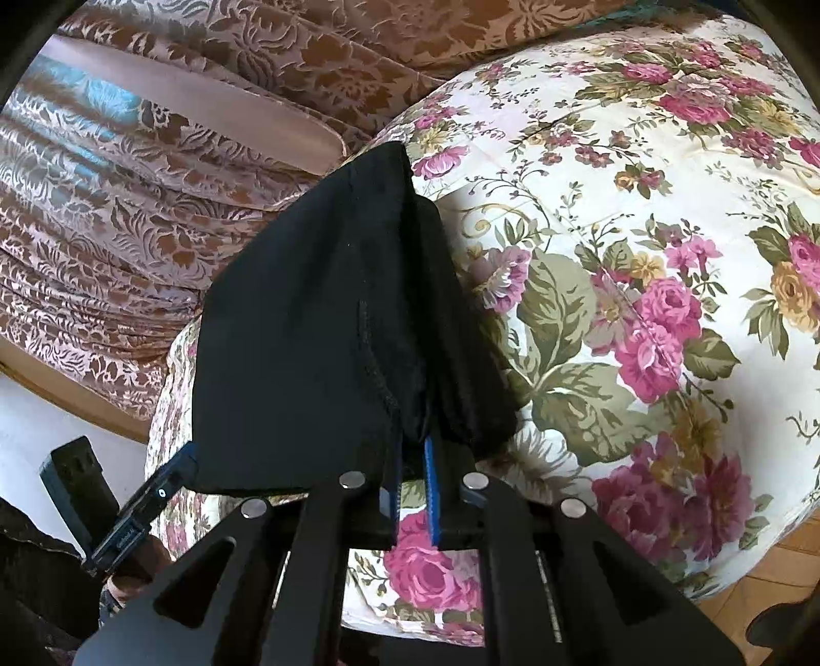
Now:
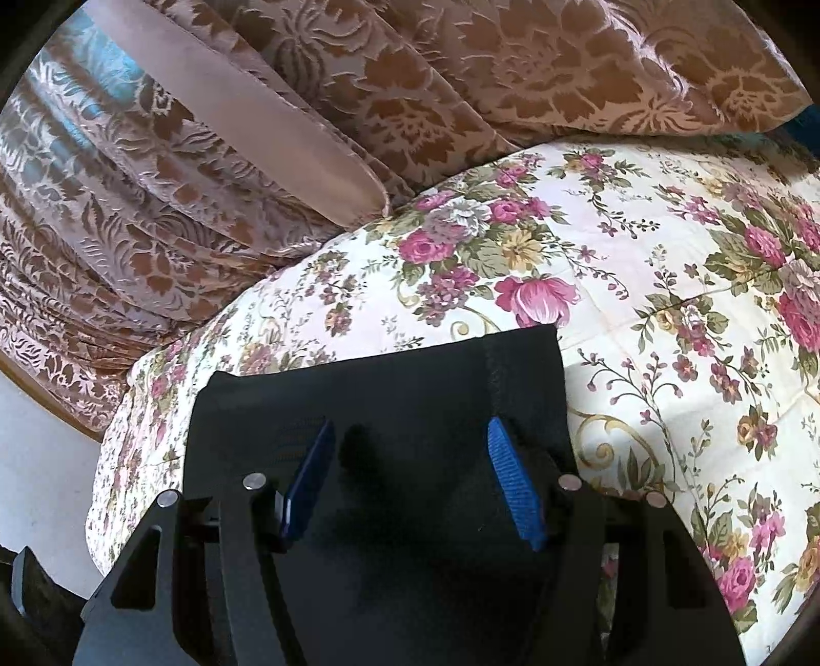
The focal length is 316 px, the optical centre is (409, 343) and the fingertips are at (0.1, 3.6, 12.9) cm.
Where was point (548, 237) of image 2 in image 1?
[453, 126]
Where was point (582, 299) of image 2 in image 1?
[471, 151]
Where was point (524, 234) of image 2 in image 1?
[435, 130]
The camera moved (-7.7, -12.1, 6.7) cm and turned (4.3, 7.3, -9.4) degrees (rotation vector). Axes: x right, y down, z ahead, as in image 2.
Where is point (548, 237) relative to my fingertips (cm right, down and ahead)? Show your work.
In image 1: (453, 126)
Lens distortion: noticeable, but triangulation still works here
Without the rotation = (453, 126) rotated by (-4.3, -7.3, 9.4) degrees = (442, 168)
Parallax in x = 442 − 548 = -106 px
Pixels from centre = 442 − 409 = 33 px
Depth = (focal length × move right − pixels from centre × move ahead) ÷ parallax = (316 × (-7.7) − 33 × 6.7) ÷ (-106) = (-2433.2 − 221.1) ÷ (-106) = -2654.3 ÷ (-106) = 25.0 cm
Right of the camera ≈ 12.4 cm
Down from the camera ≈ -9.5 cm
Offset = (right, down, depth) − fingertips = (12.4, -9.5, 25.0) − (0.1, 3.6, 12.9) = (12.3, -13.1, 12.1) cm
Between the fingers? no
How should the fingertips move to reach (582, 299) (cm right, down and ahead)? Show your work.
In image 1: (471, 151)
Lens distortion: noticeable, but triangulation still works here
Without the rotation = (471, 151) rotated by (-4.3, -7.3, 9.4) degrees = (455, 194)
Parallax in x = 455 − 582 = -127 px
Pixels from centre = 455 − 409 = 46 px
Depth = (focal length × move right − pixels from centre × move ahead) ÷ parallax = (316 × (-7.7) − 46 × 6.7) ÷ (-127) = (-2433.2 − 308.2) ÷ (-127) = -2741.4 ÷ (-127) = 21.6 cm
Right of the camera ≈ 13.4 cm
Down from the camera ≈ -3.4 cm
Offset = (right, down, depth) − fingertips = (13.4, -3.4, 21.6) − (0.1, 3.6, 12.9) = (13.3, -7.0, 8.7) cm
Between the fingers? no
